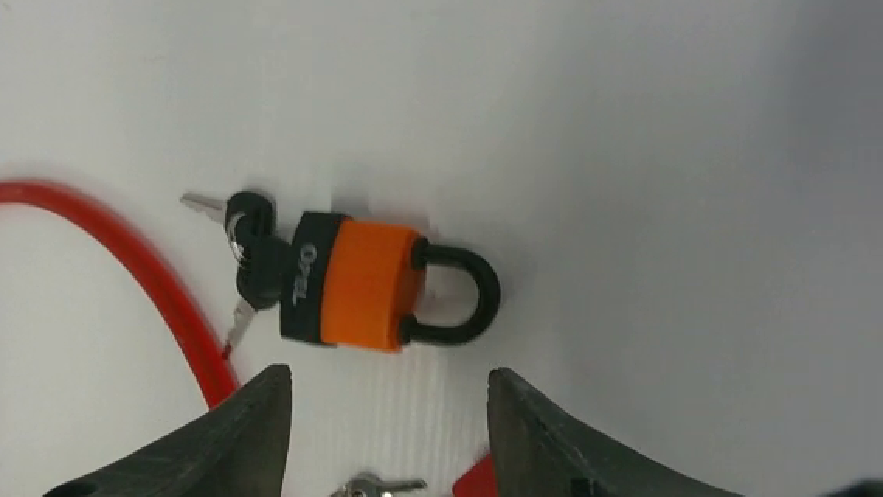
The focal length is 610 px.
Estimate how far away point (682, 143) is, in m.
0.164
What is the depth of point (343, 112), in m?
0.218
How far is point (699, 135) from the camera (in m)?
0.162
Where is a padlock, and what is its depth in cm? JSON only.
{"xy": [353, 283], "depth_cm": 19.5}
